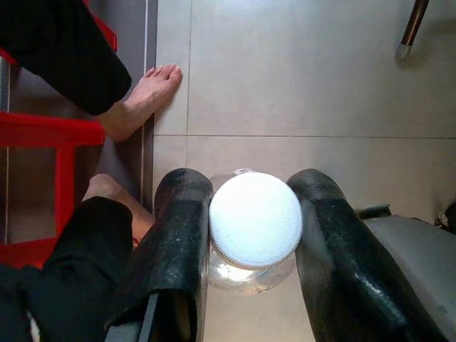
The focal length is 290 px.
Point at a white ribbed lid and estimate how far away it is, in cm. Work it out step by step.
Location: (255, 214)
Endpoints: (255, 172), (255, 268)
Apparent size = 268 - 172 = 96 px
Real size ~ 2.8 cm
Depth = focal length * real size / apparent size = 290 * 2.8 / 96 = 8.5 cm
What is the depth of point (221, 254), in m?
0.078
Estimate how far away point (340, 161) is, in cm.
63.0
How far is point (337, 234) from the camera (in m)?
0.064
